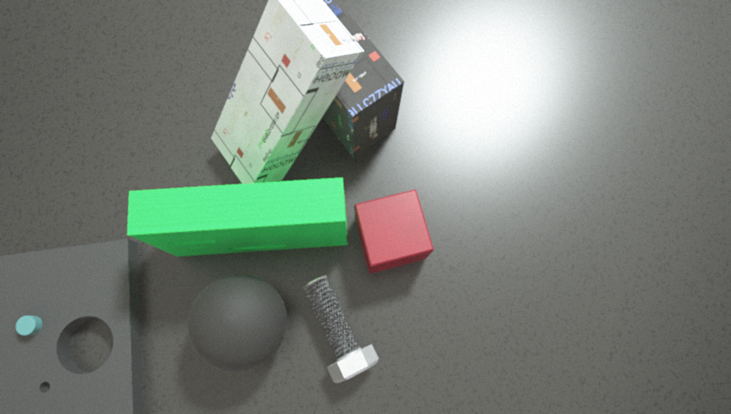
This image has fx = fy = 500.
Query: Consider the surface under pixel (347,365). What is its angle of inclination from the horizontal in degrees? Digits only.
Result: 0
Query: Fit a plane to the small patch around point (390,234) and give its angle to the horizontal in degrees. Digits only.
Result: 0
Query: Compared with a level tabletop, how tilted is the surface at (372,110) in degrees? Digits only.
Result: 90
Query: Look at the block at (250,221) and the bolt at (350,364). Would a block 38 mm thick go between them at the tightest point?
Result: No.
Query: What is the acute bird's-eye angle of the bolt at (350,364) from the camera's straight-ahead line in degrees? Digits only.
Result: 30
